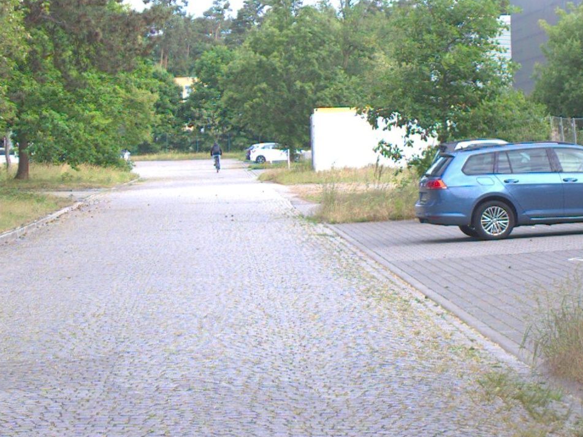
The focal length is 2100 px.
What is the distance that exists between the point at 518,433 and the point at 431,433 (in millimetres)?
460

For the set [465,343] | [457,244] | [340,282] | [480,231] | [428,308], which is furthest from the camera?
[480,231]

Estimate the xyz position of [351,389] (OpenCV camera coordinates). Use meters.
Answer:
(0.38, 1.07, 13.31)

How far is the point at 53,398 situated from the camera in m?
12.8

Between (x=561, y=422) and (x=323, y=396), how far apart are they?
1.70 m

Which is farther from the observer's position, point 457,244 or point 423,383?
point 457,244

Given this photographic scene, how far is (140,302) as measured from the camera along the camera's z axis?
20.8 meters

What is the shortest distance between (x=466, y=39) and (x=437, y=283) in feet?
68.9

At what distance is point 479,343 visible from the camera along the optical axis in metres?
17.1

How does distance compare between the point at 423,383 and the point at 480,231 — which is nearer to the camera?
the point at 423,383

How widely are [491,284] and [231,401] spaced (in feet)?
38.2

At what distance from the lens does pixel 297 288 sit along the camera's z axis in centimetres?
2285

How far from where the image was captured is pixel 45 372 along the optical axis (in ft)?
47.5

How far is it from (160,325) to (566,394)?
5.82 meters

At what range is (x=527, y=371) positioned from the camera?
15017 mm

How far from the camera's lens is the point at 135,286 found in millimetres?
23355

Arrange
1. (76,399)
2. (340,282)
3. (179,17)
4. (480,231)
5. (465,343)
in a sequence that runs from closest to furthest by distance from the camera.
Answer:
(76,399)
(465,343)
(340,282)
(480,231)
(179,17)

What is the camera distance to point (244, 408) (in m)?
12.3

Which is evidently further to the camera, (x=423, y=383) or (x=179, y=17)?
(x=179, y=17)

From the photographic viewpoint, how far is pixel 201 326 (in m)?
18.0

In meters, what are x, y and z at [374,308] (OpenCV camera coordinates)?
(0.79, 0.85, 20.11)

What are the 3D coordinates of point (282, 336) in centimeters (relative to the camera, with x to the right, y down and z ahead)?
(-8, 95, 1718)

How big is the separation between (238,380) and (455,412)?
2.06 m
